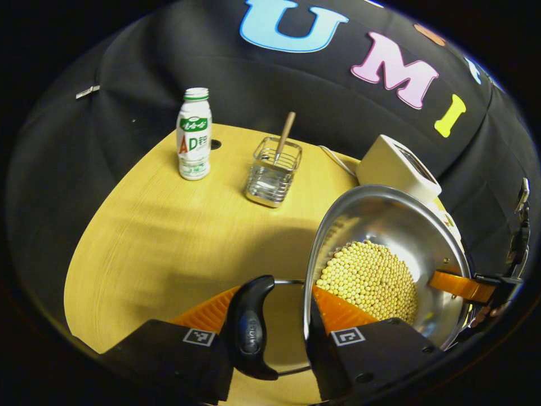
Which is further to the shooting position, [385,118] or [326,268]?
[385,118]

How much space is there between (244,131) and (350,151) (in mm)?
446

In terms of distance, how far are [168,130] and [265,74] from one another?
1.355 feet

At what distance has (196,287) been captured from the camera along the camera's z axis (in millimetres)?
209

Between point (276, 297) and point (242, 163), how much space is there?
0.326 metres

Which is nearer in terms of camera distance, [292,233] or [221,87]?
[292,233]

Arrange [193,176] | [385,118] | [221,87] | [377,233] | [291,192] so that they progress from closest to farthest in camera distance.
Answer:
1. [377,233]
2. [193,176]
3. [291,192]
4. [221,87]
5. [385,118]

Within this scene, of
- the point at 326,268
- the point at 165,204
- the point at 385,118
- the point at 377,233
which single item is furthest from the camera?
the point at 385,118

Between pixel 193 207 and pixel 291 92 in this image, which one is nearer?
pixel 193 207

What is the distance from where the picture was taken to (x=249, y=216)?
1.036 feet

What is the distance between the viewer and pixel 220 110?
542mm

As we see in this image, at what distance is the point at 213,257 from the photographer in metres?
0.248

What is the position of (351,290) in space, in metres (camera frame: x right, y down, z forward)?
(0.088, 0.108, 0.164)

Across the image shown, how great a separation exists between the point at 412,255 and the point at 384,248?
2.42 inches

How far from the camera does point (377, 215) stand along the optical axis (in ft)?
0.695

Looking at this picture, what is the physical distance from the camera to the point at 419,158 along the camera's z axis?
0.671 meters

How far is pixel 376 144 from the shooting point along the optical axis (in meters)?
0.424

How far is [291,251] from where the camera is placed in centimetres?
28.8

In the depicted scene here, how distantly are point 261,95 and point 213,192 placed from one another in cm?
43.5

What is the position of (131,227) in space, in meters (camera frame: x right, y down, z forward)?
(-0.231, 0.044, 0.235)

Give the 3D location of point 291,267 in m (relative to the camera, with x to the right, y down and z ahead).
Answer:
(0.031, 0.113, 0.268)

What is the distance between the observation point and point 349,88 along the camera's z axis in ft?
1.550

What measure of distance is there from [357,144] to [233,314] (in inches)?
30.59
